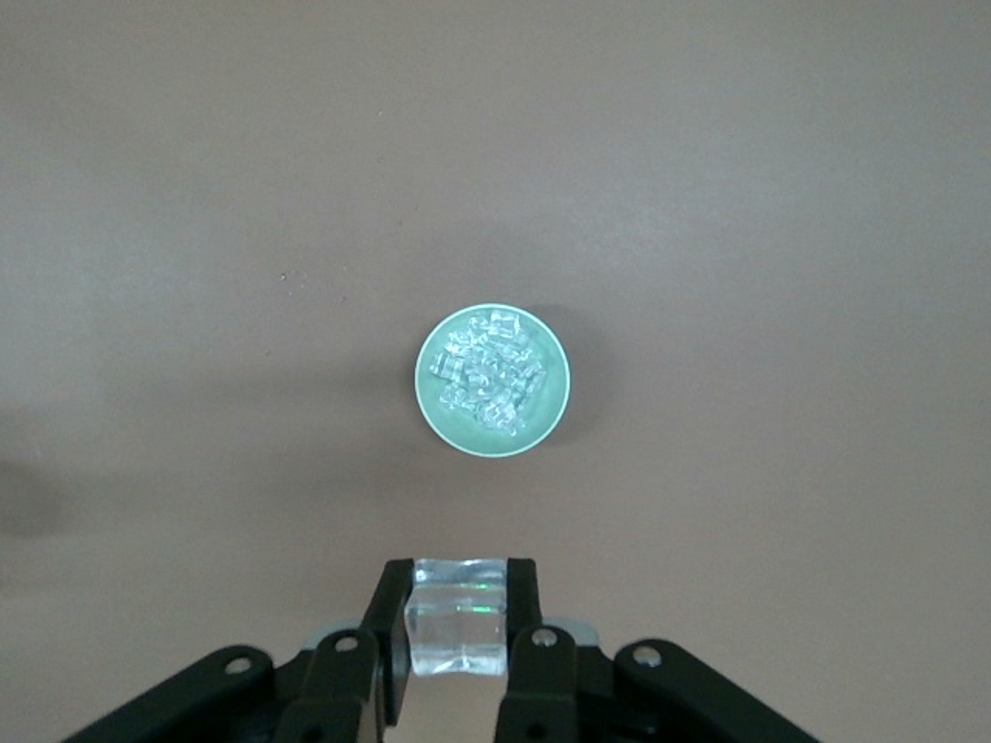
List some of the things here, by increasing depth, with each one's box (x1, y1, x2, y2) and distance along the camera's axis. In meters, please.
- clear ice cube: [404, 559, 506, 676], 0.135 m
- clear ice cube: [488, 310, 520, 339], 0.532 m
- clear ice cube: [468, 316, 489, 345], 0.535 m
- light green bowl: [415, 303, 570, 458], 0.536 m
- clear ice cube: [444, 331, 472, 356], 0.540 m
- clear ice cube: [429, 353, 465, 382], 0.543 m
- clear ice cube: [477, 389, 517, 435], 0.550 m
- clear ice cube: [440, 384, 468, 410], 0.551 m

